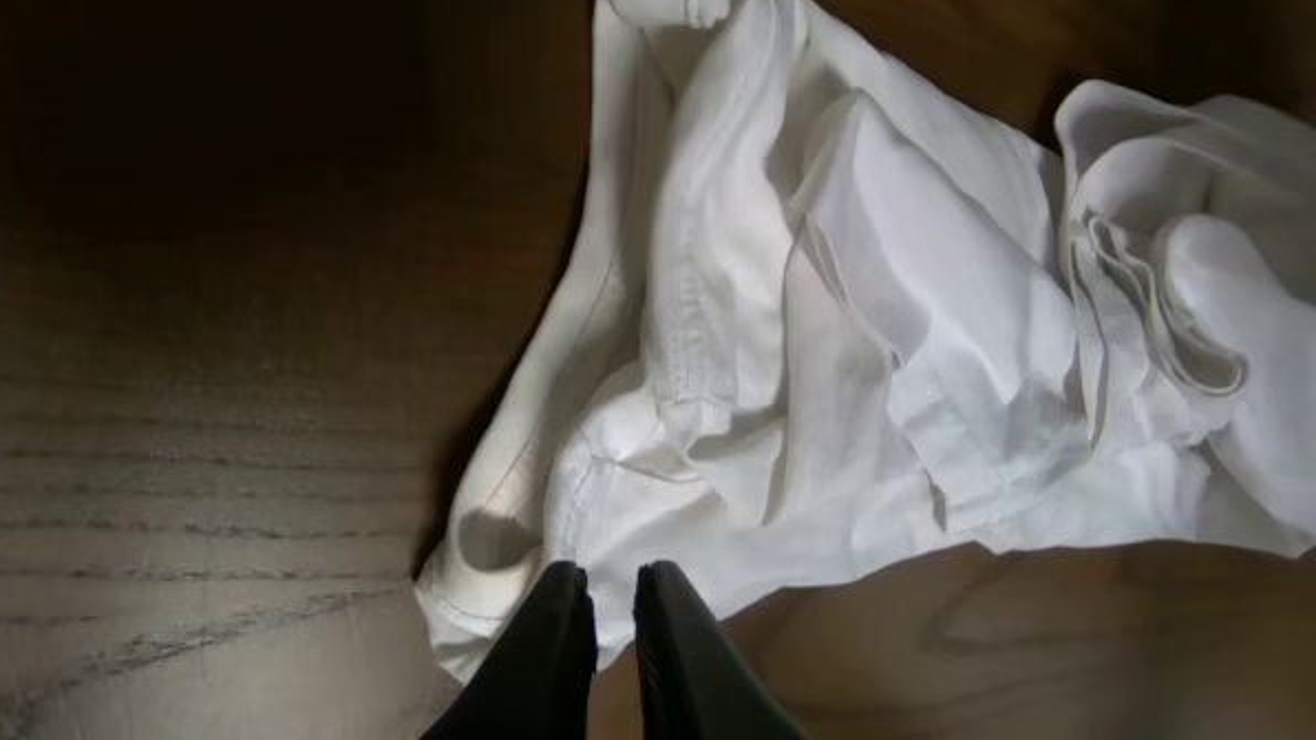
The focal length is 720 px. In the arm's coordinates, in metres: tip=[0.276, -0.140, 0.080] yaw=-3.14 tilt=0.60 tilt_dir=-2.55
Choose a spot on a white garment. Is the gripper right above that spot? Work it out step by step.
White garment: at (862, 374)
Spot straight below the gripper: (425, 436)
Offset right in the image ≈ 0.110 m
Offset up in the image ≈ 0.013 m
Image right, in the arm's axes = (cos(yaw), sin(yaw)) = (cos(-3.14), sin(-3.14)) = (-1.000, -0.002)
Image up, in the arm's axes = (-sin(yaw), cos(yaw)) = (0.002, -1.000)
Move = offset right × image right + offset up × image up = 0.110 × (-1.000, -0.002) + 0.013 × (0.002, -1.000) = (-0.110, -0.013) m
New position = tip + move = (0.276, -0.140) + (-0.110, -0.013) = (0.166, -0.153) m
Length of the move = √((-0.110)² + (-0.013)²) = 0.111 m
Lined up (within 0.02 m)? 0.111 ≥ 0.02, so no
